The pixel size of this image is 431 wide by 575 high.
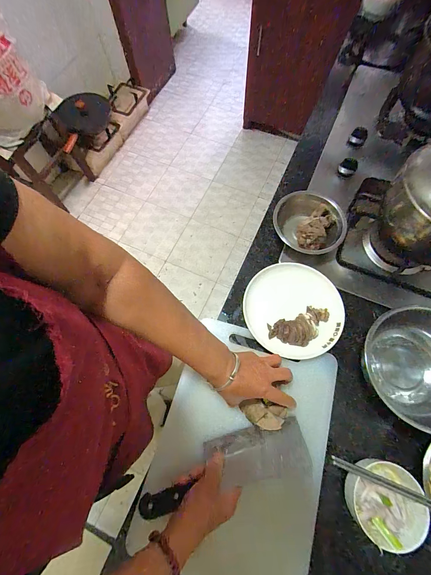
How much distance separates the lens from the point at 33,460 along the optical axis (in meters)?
0.17

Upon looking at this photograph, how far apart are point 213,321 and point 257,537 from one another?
1.124 feet

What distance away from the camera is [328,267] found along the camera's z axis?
579 millimetres

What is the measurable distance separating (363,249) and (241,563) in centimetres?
60.4

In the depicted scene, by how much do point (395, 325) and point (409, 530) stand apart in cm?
30.7

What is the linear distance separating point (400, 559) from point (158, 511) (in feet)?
1.20

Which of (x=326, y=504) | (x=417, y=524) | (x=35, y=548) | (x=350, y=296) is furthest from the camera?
(x=350, y=296)

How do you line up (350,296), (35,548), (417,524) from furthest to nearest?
(350,296) > (417,524) > (35,548)

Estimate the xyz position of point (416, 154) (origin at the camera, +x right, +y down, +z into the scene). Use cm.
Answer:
(33.6, -22.2, 44.6)

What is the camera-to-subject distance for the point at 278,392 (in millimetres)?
427

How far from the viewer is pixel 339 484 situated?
1.471ft

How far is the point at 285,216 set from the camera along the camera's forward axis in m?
0.60

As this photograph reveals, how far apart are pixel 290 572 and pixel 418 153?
2.211 ft

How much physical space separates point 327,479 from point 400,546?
11.3 centimetres

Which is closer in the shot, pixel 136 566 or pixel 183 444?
pixel 136 566

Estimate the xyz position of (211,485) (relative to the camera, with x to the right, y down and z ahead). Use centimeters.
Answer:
(-0.5, 28.8, 38.8)

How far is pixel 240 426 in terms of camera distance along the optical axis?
46.8 cm

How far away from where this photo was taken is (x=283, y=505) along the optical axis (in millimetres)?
406

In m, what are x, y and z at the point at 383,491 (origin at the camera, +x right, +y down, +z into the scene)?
(0.250, 0.304, 0.397)

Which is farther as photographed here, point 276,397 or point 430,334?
point 430,334

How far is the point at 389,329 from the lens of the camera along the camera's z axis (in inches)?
20.08

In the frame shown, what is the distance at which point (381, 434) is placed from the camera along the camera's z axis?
1.510 ft

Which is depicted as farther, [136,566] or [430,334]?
[430,334]
